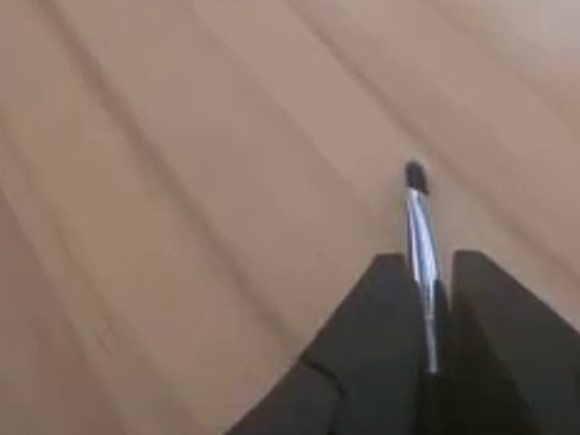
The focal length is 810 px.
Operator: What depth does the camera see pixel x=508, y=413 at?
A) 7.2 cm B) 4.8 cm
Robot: A
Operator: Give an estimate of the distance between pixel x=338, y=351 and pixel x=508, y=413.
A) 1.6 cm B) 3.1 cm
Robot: A
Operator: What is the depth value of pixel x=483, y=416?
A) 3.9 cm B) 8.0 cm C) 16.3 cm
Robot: B
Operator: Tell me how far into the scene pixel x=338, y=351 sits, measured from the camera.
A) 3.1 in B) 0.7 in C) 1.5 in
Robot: A
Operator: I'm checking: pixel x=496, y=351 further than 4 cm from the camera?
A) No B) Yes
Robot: B
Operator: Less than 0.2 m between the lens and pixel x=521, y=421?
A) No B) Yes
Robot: B
